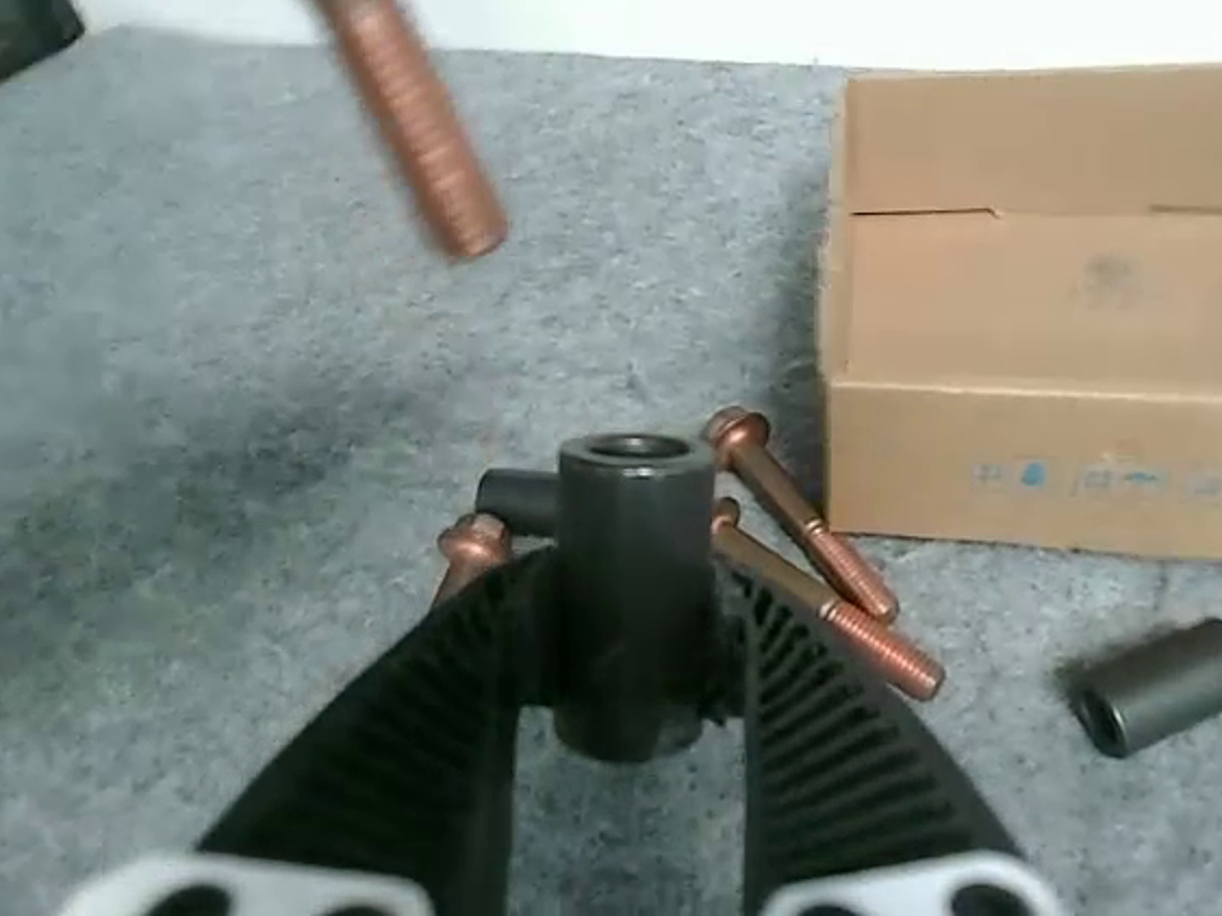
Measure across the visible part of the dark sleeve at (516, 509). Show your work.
Real size ≈ 1.7 cm
Opposite edges: (516, 469), (516, 532)
Size in pixels = 532 - 469 = 63 px
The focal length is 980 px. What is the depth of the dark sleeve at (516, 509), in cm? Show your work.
Depth = focal length × real size / size in pixels = 980 × 1.7 / 63 = 26.4 cm
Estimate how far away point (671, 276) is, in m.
0.350
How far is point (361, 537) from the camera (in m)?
0.276
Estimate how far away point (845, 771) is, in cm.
8.8
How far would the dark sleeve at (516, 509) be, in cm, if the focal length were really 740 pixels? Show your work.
Depth = focal length × real size / size in pixels = 740 × 1.7 / 63 = 20.0 cm
